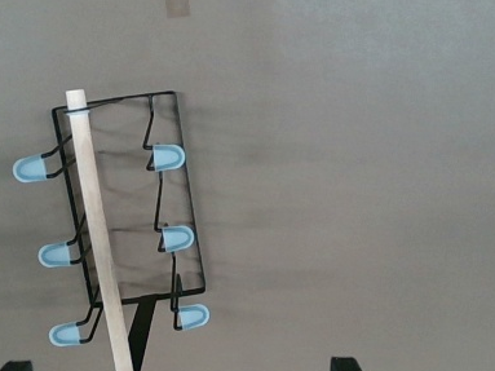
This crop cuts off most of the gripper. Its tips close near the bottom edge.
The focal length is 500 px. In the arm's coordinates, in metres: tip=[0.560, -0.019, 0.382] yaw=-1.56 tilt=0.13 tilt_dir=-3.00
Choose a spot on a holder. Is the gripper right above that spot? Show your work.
Holder: pixel (145, 323)
Spot straight below the gripper: (200, 158)
Offset right in the picture ≈ -0.059 m
Offset up in the picture ≈ -0.154 m
Picture right, in the arm's axes = (cos(yaw), sin(yaw)) = (cos(-1.56), sin(-1.56)) = (0.011, -1.000)
Picture up, in the arm's axes = (-sin(yaw), cos(yaw)) = (1.000, 0.011)
Move = offset right * picture right + offset up * picture up = -0.059 * (0.011, -1.000) + (-0.154) * (1.000, 0.011) = (-0.155, 0.057) m
Goal = tip + move = (0.560, -0.019) + (-0.155, 0.057) = (0.405, 0.038) m
Length of the move = sqrt((-0.155)^2 + 0.057^2) = 0.165 m
Lined up (within 0.02 m)? 0.165 >= 0.02, so no
